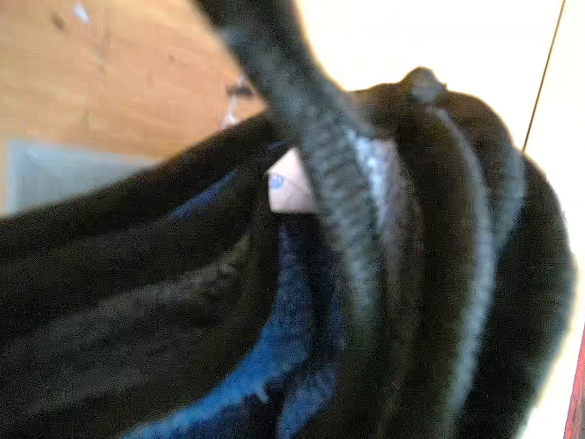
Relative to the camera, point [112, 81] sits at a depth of 3.1in.
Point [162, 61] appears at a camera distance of 3.2in.
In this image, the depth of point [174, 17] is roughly 3.2in.
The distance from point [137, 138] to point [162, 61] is 1.0in.
